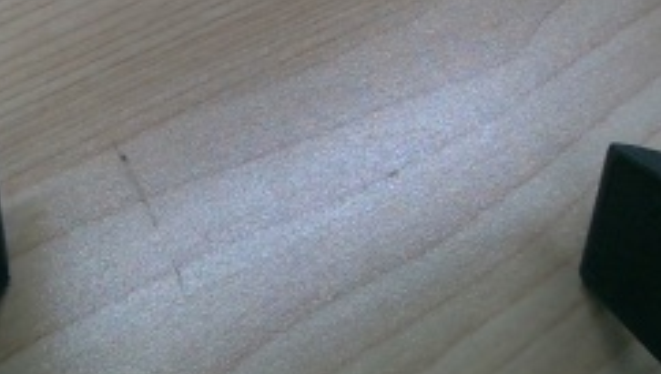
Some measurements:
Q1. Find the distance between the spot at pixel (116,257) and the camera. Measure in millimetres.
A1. 97

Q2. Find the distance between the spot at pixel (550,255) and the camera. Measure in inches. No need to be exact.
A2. 4

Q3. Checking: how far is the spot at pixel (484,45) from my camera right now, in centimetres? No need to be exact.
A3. 12

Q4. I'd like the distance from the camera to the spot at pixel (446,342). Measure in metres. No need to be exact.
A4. 0.10

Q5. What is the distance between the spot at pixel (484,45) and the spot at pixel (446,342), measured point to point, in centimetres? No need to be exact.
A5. 6

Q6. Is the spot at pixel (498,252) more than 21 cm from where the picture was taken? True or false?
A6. False

